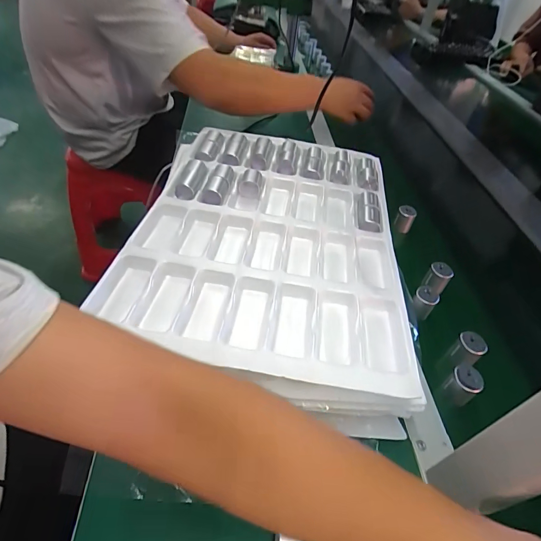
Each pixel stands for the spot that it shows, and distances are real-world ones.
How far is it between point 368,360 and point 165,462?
7.80 inches

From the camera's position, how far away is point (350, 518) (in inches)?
7.93

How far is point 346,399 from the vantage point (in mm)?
324

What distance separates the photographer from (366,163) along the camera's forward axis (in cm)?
58.1

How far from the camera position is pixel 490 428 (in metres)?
0.252

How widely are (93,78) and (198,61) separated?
28.7 cm

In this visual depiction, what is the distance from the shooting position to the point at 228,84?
26.67 inches

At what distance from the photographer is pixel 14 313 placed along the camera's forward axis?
0.559ft

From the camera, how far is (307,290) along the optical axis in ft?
1.279

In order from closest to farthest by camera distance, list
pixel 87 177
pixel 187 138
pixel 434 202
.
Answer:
1. pixel 187 138
2. pixel 87 177
3. pixel 434 202

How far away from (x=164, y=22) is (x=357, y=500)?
0.743 m

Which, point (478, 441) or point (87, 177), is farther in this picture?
point (87, 177)

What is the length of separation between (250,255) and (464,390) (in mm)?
280

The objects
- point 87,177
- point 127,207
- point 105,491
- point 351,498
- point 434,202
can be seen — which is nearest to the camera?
point 351,498

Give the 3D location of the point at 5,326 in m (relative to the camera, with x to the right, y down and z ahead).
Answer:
(-0.123, 0.026, 0.165)

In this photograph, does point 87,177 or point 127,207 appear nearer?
point 87,177

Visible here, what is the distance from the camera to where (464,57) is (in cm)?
153.3

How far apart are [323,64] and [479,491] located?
122.8 cm

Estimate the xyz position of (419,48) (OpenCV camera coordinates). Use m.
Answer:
(0.600, -0.891, 1.422)

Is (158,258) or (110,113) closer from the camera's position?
(158,258)

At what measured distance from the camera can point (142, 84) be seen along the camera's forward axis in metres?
0.732

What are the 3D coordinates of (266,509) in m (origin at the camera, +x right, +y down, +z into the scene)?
(-0.002, 0.140, 0.208)

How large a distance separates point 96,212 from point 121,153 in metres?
0.499
